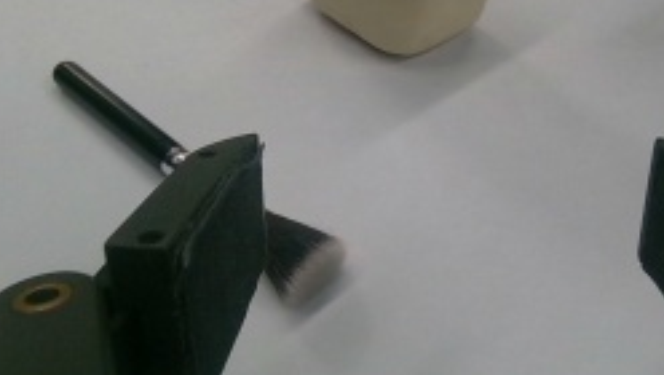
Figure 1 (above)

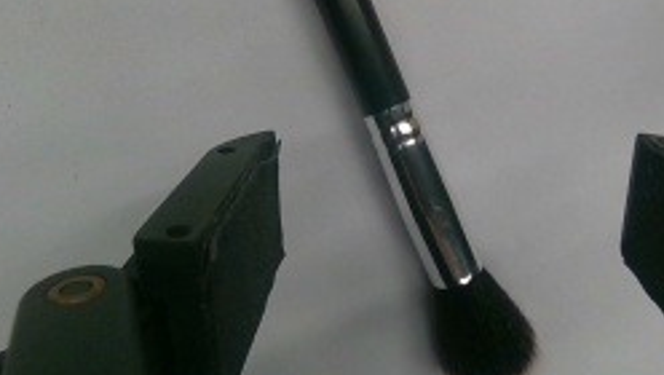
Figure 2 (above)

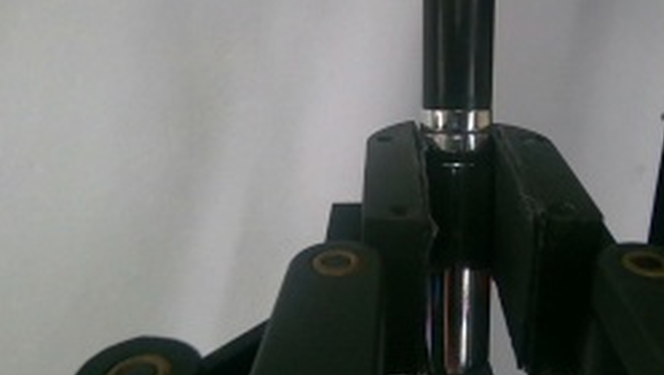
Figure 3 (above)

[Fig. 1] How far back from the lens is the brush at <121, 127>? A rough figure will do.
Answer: about 23 cm
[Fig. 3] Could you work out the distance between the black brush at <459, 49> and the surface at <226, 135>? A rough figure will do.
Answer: about 10 cm
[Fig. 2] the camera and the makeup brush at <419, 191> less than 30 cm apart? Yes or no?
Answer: yes
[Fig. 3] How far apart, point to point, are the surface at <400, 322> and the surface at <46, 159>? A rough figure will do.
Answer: about 12 cm
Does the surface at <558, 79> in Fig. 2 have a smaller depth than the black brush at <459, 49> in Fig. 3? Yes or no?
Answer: no
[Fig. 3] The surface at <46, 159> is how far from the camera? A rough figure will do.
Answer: about 16 cm
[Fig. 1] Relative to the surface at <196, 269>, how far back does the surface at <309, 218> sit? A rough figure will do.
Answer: about 15 cm
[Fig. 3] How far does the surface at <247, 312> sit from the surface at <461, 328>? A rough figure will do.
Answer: about 9 cm
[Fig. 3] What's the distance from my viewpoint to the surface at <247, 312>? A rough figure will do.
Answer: about 17 cm
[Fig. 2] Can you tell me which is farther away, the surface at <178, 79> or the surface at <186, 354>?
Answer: the surface at <178, 79>
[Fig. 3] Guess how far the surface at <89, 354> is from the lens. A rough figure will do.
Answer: about 16 cm
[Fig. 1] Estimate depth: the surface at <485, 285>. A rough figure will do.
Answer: about 21 cm
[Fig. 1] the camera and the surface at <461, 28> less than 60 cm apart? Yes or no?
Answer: yes
